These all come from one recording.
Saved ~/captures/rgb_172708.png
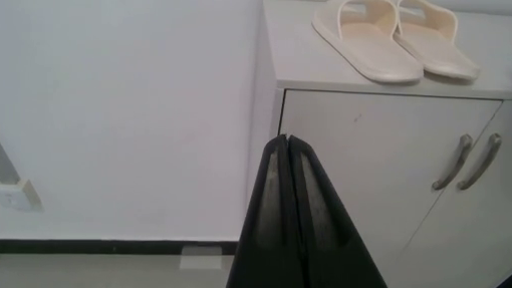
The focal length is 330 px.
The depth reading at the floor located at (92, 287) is 90.1 cm.
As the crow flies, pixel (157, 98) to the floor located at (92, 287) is 60.5 cm.
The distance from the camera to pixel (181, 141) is 73.5 cm.
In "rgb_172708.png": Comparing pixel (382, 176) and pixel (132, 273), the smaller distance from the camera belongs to pixel (382, 176).
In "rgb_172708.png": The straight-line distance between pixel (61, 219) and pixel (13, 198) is 12.9 cm.
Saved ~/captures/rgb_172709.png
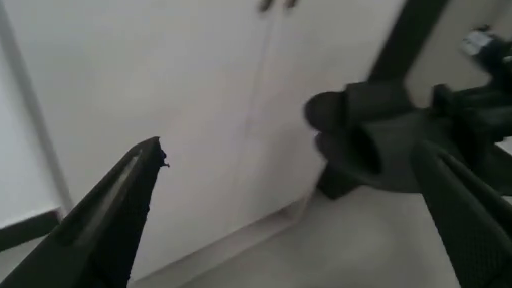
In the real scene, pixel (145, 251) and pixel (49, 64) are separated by 36.0 cm, point to point.
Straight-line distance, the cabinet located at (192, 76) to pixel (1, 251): 64.4 cm.
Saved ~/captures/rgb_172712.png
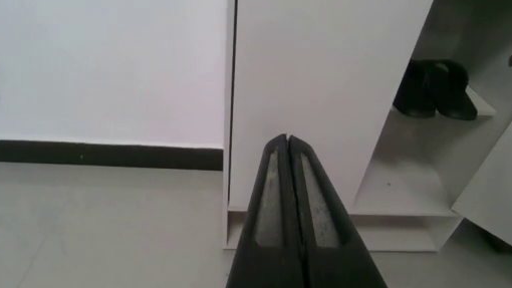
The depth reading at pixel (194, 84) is 76.8 cm.
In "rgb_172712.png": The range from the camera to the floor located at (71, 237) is 70.9 cm.
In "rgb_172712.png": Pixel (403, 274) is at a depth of 72.1 cm.
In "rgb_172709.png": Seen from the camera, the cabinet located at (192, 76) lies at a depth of 36.4 cm.
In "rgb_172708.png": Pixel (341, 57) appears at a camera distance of 38.3 cm.
